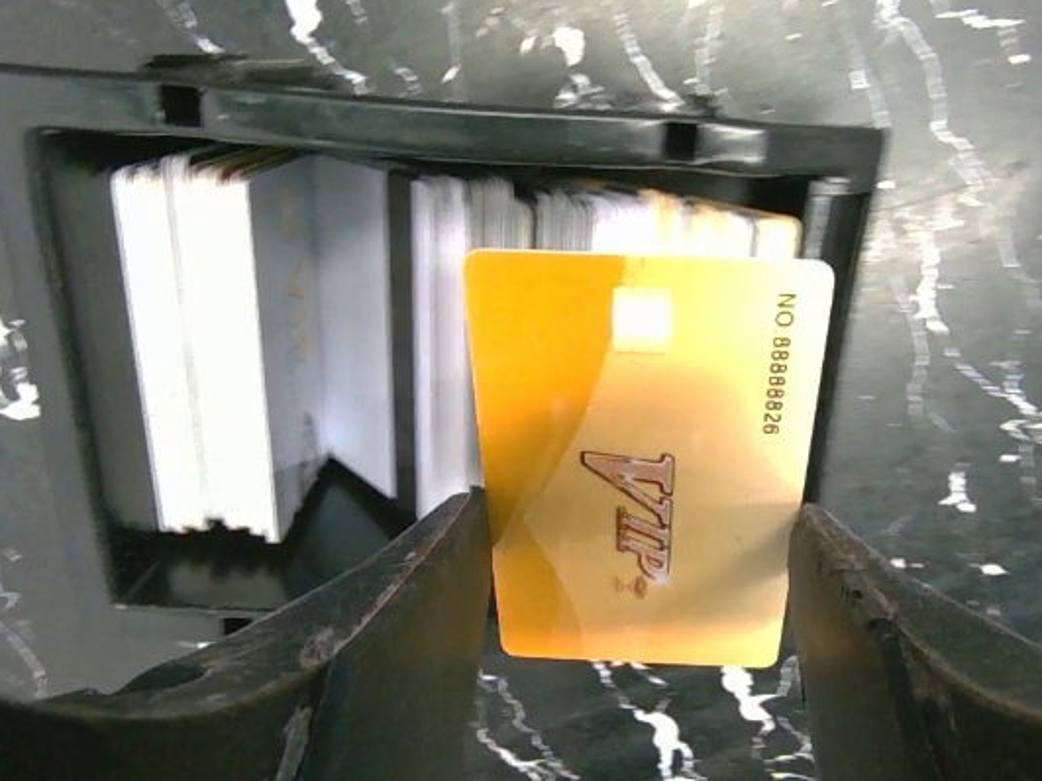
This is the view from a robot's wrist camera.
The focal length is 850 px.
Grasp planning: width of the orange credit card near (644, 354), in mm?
52 mm
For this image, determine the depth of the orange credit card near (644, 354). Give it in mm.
127 mm
